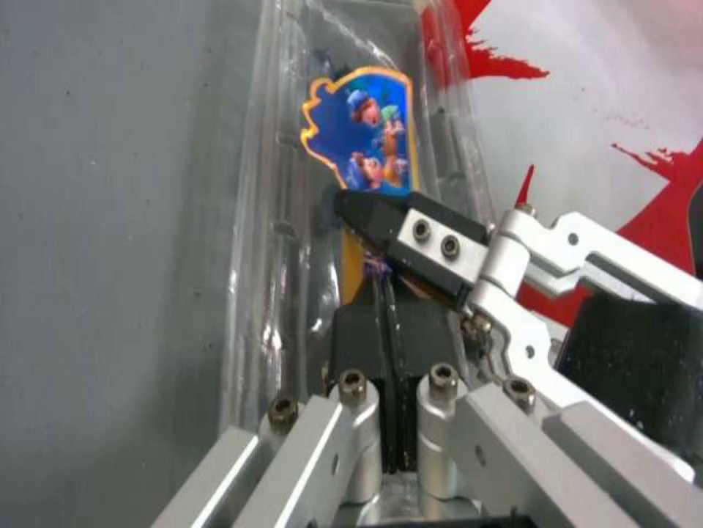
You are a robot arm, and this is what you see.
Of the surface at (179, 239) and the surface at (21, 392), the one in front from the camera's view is the surface at (21, 392).
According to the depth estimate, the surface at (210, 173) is 15 centimeters from the camera.
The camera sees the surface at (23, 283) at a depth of 10 centimeters.
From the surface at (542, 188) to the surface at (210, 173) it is 22 centimeters.
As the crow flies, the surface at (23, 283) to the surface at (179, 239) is 4 centimeters.
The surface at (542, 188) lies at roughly 25 centimeters from the camera.
